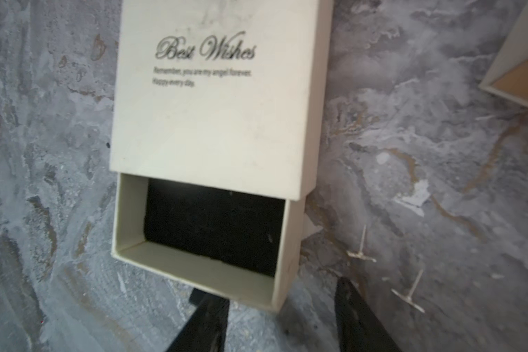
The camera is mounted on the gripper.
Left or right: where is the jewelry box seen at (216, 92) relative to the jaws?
To center on the jewelry box seen at (216, 92), the arm must translate left.
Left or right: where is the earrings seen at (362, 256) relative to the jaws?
To center on the earrings seen at (362, 256), the arm must translate right.
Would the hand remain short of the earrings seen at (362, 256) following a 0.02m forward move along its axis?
no
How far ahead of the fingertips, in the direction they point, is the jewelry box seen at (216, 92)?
Looking down the gripper's axis, the fingertips are behind the jewelry box seen at (216, 92) by 27mm.
